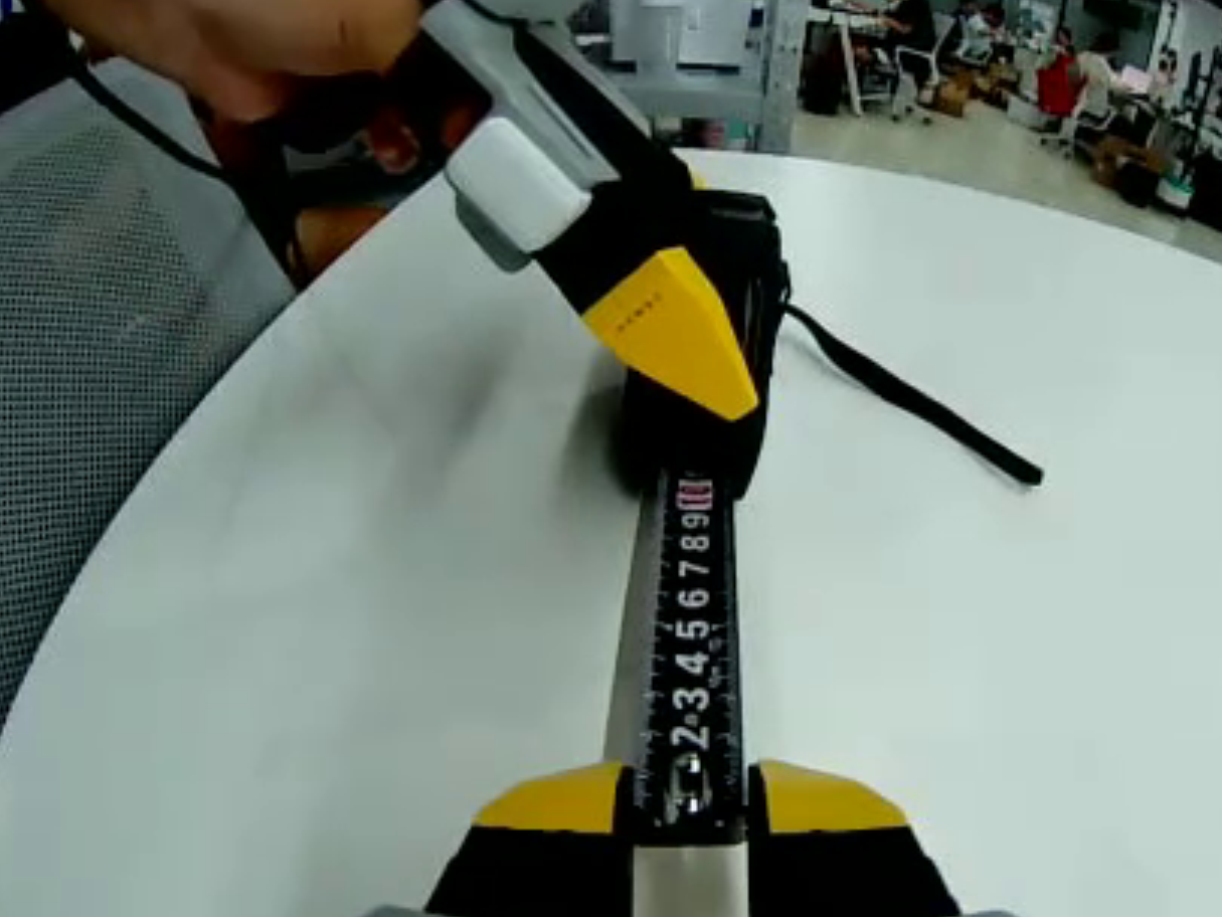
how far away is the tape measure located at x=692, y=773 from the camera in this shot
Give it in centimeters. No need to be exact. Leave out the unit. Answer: 12
